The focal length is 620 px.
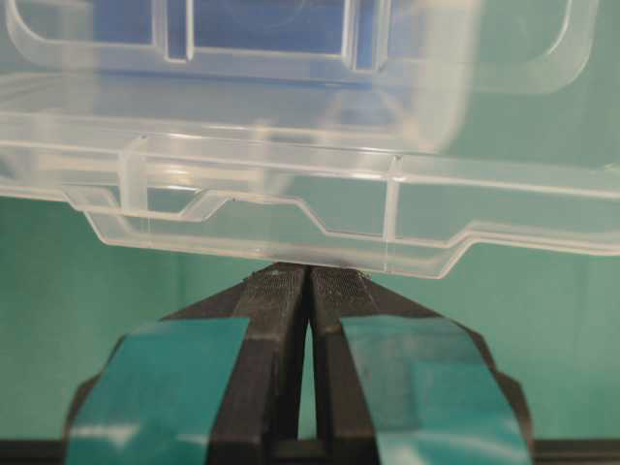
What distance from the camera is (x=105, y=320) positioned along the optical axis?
0.355 metres

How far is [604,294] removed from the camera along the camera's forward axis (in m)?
0.329

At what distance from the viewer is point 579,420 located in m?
0.349

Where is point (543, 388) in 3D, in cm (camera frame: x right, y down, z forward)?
(13.8, 9.1, 34.6)

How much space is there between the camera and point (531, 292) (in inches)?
13.01

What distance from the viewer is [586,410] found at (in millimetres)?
347

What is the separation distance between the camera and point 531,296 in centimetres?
33.1

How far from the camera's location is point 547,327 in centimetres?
33.6

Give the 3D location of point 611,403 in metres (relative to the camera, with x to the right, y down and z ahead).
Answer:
(0.177, 0.099, 0.345)

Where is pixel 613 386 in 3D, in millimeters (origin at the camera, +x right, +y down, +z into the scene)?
(176, 88, 342)

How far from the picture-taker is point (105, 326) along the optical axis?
1.170ft

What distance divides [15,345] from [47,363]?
0.021 metres

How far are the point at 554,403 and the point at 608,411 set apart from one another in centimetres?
3.1

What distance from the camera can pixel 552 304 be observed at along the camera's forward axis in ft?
1.091
